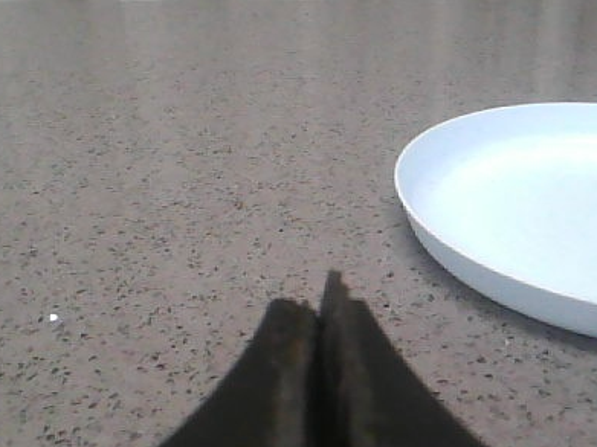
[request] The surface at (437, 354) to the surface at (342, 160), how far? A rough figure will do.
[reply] 6 inches
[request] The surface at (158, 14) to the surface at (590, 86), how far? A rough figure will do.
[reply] 15 inches
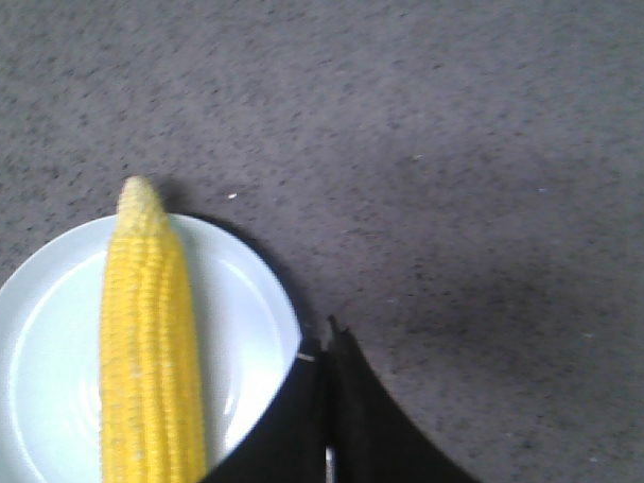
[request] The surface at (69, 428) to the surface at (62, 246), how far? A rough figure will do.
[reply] 4 inches
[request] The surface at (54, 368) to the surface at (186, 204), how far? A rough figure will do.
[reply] 5 inches
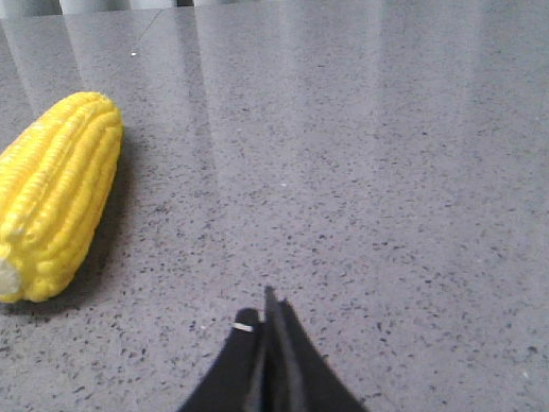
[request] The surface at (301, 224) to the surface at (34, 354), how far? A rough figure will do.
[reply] 5 inches
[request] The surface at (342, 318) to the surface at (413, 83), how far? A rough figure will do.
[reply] 10 inches
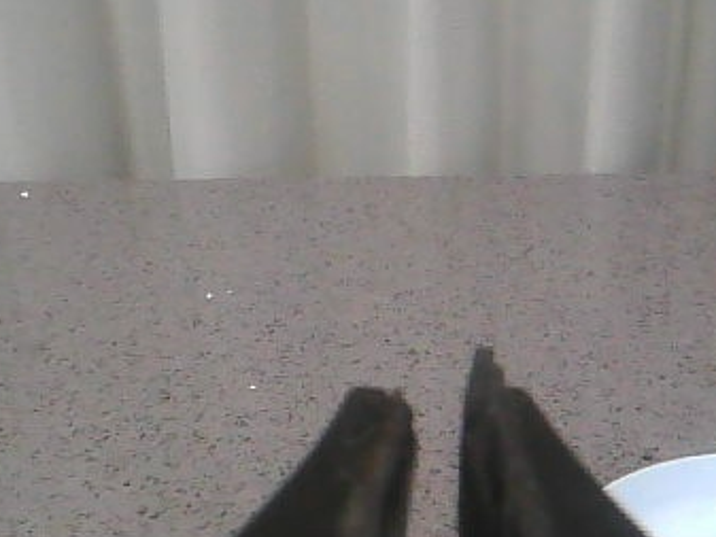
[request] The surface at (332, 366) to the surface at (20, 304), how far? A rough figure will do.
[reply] 8 inches
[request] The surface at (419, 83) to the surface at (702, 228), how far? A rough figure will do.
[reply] 9 inches
